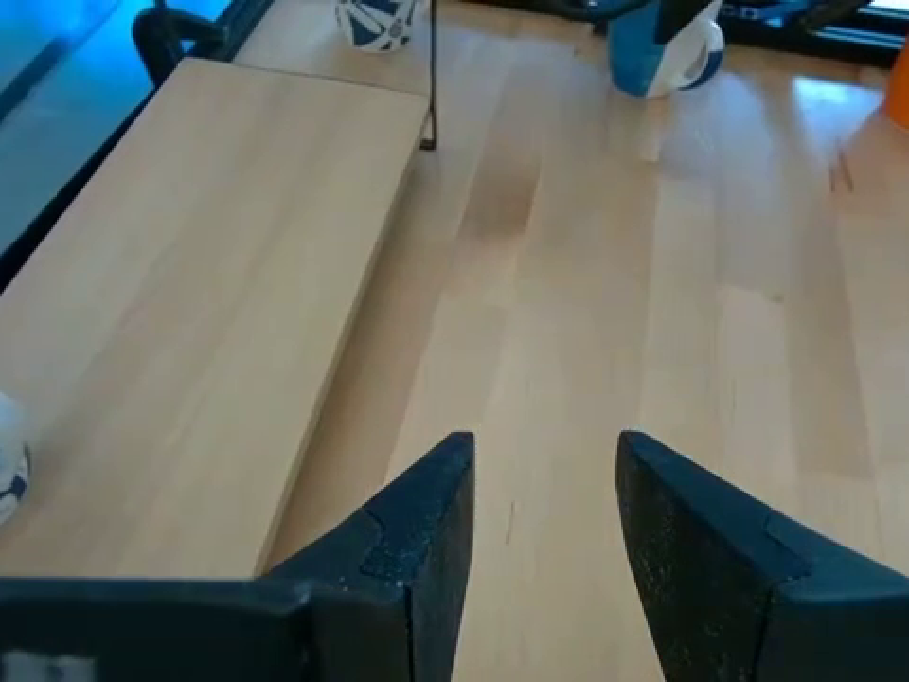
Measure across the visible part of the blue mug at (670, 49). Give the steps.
Actual span: about 9.4 cm
Endpoints: (608, 49), (722, 49)
Span in the image = 722 - 608 = 114 px
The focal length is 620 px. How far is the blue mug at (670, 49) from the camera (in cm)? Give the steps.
Distance = focal length * actual span / span in the image = 620 * 9.4 / 114 = 51.1 cm
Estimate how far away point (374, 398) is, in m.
0.38
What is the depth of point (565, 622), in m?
0.31
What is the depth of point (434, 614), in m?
0.07
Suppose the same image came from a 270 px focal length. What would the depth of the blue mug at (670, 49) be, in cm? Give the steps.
Distance = focal length * actual span / span in the image = 270 * 9.4 / 114 = 22.3 cm
